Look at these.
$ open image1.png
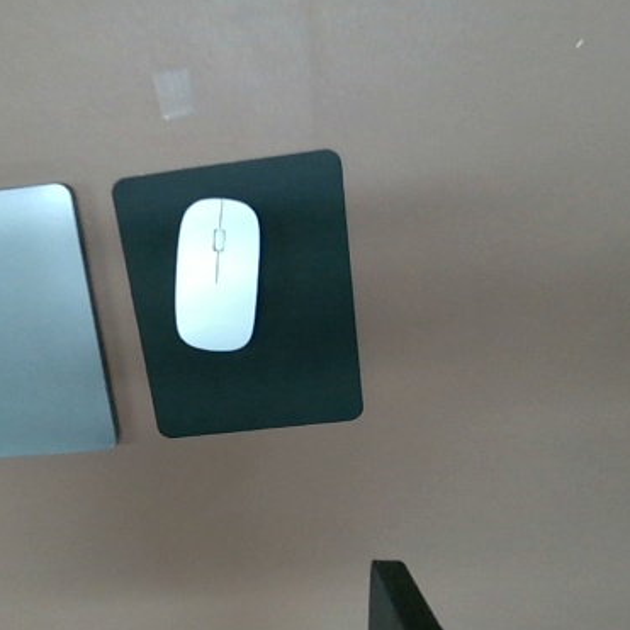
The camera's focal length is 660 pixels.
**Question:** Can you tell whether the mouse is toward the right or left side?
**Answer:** left

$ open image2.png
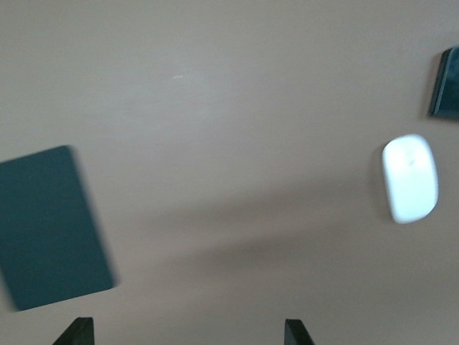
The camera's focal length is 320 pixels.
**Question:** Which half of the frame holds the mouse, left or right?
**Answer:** right

